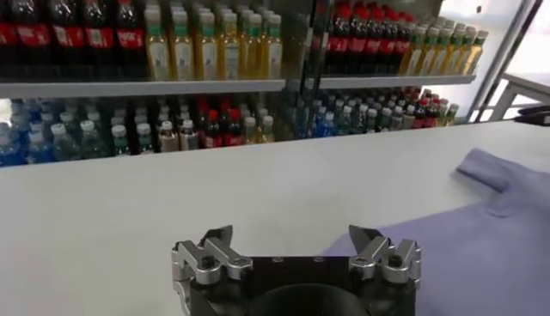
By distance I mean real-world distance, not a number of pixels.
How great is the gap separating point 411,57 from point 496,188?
87.0 cm

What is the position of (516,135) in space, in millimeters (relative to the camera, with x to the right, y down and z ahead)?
(543, -62, 631)

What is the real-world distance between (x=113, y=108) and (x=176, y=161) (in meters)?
0.743

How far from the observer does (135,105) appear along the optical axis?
1032 mm

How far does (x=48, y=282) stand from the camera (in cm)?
24.4

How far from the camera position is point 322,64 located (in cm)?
89.7

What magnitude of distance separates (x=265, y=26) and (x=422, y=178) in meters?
0.701

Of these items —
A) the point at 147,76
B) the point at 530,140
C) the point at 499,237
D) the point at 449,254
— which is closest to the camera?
the point at 449,254

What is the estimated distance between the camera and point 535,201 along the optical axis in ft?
1.396

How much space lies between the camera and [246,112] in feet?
3.538

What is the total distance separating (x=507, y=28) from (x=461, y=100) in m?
0.560

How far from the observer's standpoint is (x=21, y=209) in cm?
30.5

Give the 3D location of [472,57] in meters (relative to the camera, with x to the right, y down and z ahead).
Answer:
(0.891, -0.473, 1.269)

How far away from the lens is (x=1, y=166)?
0.803m

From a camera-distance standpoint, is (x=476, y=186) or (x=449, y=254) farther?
(x=476, y=186)

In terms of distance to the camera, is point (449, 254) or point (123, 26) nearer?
point (449, 254)

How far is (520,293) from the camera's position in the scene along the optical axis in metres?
0.287

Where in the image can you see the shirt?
(498,233)
